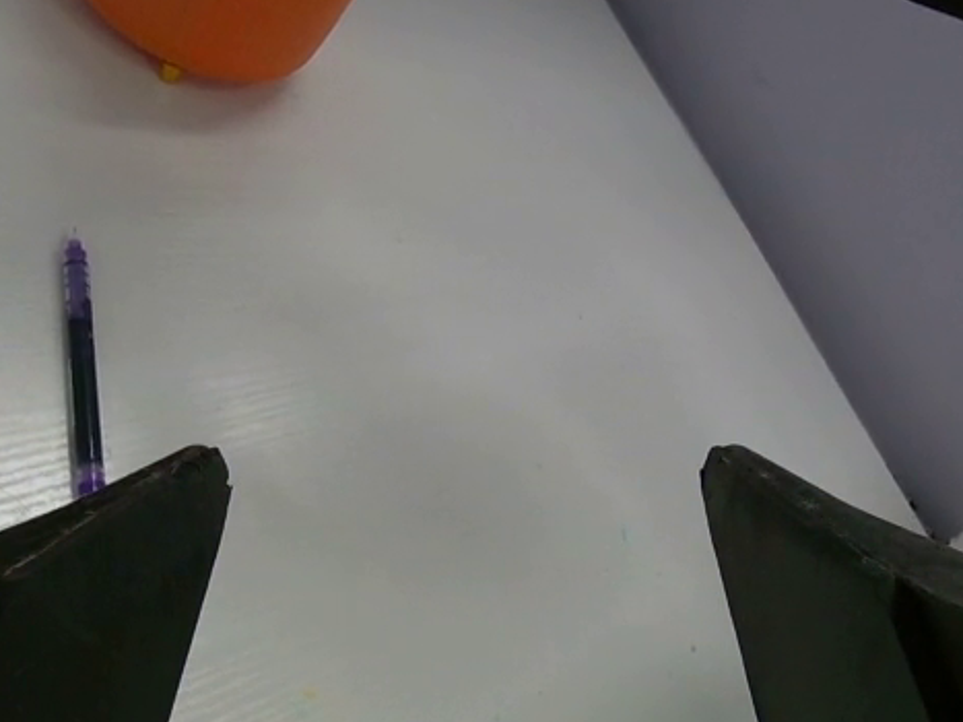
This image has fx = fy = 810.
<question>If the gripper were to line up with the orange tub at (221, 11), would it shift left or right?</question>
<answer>left</answer>
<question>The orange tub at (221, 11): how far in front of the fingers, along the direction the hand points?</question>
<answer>292 mm</answer>
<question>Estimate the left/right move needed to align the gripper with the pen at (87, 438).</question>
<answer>left: 148 mm</answer>
